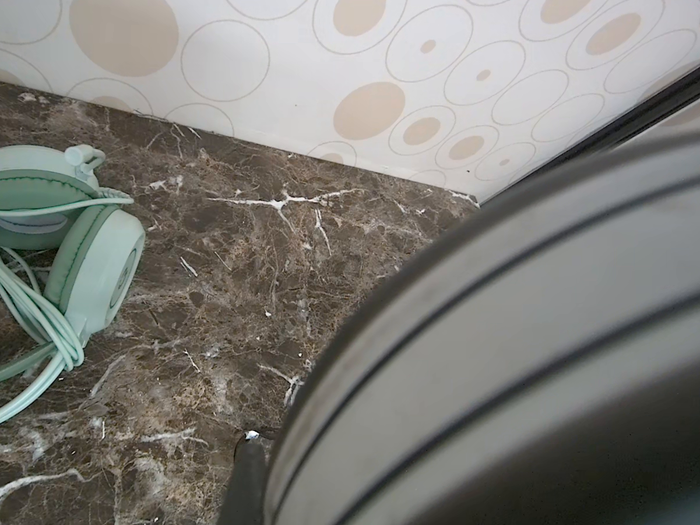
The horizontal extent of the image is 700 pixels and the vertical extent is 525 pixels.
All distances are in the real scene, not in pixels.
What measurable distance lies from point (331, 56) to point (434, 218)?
14.26 inches

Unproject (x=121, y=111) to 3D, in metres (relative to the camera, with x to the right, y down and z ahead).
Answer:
(-0.275, -0.171, 0.420)

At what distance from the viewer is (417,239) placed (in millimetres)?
688

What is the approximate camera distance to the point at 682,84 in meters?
0.697

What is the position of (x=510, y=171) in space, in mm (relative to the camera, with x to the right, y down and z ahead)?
(299, -168, 829)

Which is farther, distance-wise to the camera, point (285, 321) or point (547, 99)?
point (547, 99)

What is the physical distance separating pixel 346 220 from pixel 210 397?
31.8cm

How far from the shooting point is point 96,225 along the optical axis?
10.39 inches

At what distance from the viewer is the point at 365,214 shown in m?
0.631

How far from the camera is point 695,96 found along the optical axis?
0.698 m

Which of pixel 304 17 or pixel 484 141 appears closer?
pixel 304 17

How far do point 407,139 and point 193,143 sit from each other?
346mm

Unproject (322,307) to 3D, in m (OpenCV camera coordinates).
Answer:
(-0.040, 0.053, 0.501)

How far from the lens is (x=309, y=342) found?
18.42 inches

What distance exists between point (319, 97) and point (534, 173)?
0.521 metres

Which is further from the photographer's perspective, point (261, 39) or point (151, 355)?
point (261, 39)

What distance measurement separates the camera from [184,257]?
0.404m

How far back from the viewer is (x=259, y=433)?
15.21 inches

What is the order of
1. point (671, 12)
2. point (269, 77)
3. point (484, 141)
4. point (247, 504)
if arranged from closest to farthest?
point (247, 504) → point (269, 77) → point (671, 12) → point (484, 141)

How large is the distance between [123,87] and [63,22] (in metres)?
0.086

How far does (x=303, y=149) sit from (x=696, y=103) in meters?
0.607

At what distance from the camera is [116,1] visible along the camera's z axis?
32.8 cm

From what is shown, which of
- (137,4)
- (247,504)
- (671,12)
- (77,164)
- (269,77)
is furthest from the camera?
(671,12)
